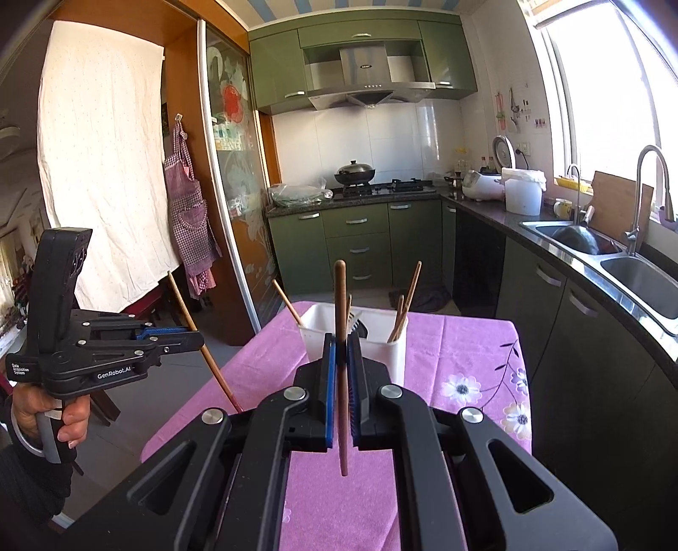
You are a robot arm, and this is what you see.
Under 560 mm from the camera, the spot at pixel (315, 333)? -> yes
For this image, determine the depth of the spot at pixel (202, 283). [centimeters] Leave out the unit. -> 144.7
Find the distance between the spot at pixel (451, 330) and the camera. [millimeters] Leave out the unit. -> 521
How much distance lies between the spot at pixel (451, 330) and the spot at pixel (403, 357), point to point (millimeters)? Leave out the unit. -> 249
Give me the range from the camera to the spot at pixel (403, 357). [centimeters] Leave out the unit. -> 33.0
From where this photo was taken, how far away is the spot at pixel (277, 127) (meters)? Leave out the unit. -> 2.019
